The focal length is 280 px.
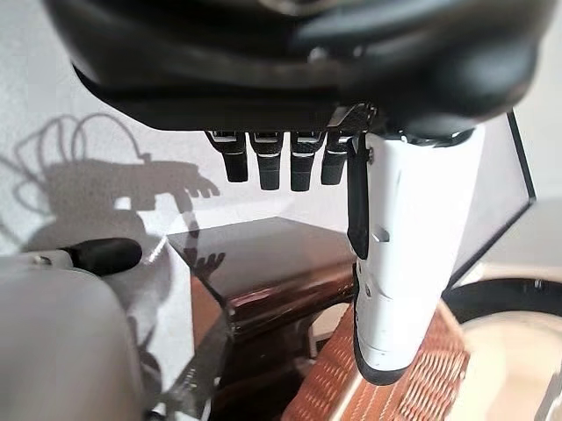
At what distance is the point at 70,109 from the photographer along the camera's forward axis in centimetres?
49.3

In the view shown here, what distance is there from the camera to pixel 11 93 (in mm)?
455

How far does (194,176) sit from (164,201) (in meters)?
0.076

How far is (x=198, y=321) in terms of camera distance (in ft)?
1.849

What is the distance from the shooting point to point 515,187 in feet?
4.366

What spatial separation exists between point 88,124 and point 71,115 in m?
0.027

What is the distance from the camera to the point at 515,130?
1.325 metres

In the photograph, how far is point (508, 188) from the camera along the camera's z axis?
4.254ft

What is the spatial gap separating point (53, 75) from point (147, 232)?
30.9cm

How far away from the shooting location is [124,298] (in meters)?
0.509

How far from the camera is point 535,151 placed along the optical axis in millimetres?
1317

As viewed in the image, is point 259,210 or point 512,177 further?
point 512,177

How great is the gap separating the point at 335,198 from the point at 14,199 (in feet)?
2.079

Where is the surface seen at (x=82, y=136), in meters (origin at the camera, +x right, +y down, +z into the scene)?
(-0.360, -0.123, 0.498)

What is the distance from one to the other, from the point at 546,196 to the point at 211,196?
1.622 m

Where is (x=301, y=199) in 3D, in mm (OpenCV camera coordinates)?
(32, -17, 701)

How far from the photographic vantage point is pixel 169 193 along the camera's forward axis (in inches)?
21.99

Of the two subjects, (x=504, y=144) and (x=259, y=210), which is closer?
(x=259, y=210)

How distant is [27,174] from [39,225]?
8.4 centimetres

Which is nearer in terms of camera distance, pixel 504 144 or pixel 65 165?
pixel 65 165

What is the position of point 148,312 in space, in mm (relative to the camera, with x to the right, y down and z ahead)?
(-256, 195, 524)
